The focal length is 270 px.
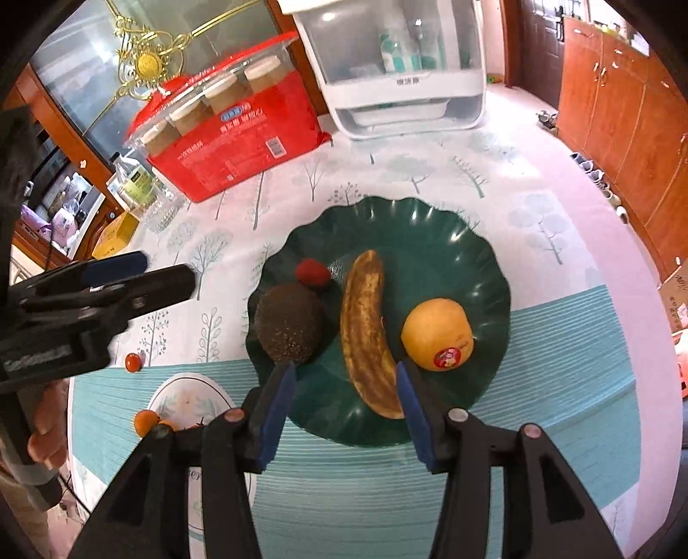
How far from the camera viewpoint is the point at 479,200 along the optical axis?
26.8 centimetres

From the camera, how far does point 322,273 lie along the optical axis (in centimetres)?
24.8

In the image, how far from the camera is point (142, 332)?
0.33 metres

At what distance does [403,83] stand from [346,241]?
0.25 m

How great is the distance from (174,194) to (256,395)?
55.9cm

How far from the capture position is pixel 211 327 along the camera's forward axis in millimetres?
291

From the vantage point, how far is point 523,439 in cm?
6.0

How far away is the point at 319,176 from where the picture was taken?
361 mm

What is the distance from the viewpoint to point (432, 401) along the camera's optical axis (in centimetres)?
8.6

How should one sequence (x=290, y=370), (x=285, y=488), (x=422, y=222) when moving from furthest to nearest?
(x=422, y=222) → (x=285, y=488) → (x=290, y=370)

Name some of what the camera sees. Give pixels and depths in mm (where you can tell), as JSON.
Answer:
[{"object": "dark green wavy plate", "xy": [430, 241], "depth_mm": 245}, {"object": "white appliance", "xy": [400, 65]}, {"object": "orange", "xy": [437, 334], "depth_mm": 169}, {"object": "dark rough avocado", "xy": [289, 321], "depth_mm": 202}, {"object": "banana", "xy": [368, 336], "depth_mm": 194}, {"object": "small red strawberry", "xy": [313, 272], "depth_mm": 245}]

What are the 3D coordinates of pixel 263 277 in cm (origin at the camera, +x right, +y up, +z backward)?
(-8.6, 1.9, -26.7)

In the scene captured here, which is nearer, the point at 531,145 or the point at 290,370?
the point at 290,370

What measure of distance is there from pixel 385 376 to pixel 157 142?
0.46 metres

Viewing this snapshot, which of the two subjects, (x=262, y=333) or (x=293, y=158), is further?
(x=293, y=158)

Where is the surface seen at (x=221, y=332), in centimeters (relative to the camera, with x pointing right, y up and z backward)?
(-14.5, -4.3, -28.4)

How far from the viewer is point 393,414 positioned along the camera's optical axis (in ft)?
0.56

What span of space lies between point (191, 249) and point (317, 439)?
35.0 centimetres
